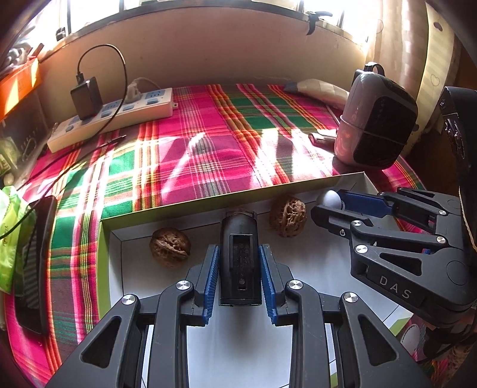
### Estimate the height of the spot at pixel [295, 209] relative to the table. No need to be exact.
3 cm

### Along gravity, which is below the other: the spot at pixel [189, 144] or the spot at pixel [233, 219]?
The spot at pixel [189, 144]

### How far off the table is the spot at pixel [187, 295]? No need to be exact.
5 cm

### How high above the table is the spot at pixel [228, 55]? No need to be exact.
7 cm

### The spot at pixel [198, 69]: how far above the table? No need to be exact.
3 cm

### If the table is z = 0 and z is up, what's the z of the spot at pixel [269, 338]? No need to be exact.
0 cm

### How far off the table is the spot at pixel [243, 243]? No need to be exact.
3 cm

